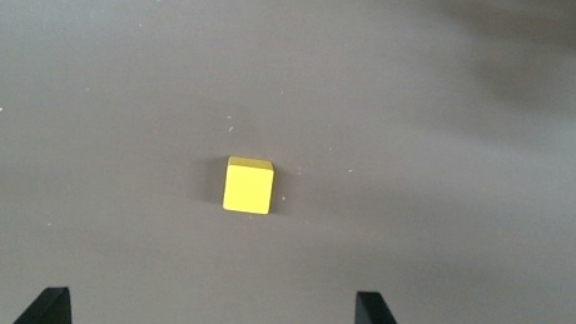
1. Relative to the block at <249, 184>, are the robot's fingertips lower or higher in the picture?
lower
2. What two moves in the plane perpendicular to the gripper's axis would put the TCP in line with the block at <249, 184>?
1.4 centimetres to the right; 4.4 centimetres down
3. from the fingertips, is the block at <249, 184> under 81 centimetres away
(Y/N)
Y
